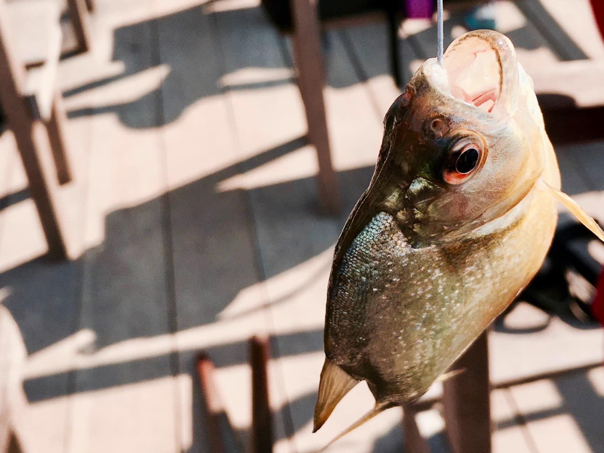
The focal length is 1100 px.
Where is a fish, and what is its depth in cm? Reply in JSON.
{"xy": [442, 225], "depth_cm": 45.7}
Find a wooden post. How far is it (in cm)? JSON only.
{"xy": [312, 76], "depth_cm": 148.4}
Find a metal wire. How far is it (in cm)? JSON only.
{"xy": [439, 8], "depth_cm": 44.2}
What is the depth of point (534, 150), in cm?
46.4
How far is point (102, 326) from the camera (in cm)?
144.7
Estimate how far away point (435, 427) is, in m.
1.026
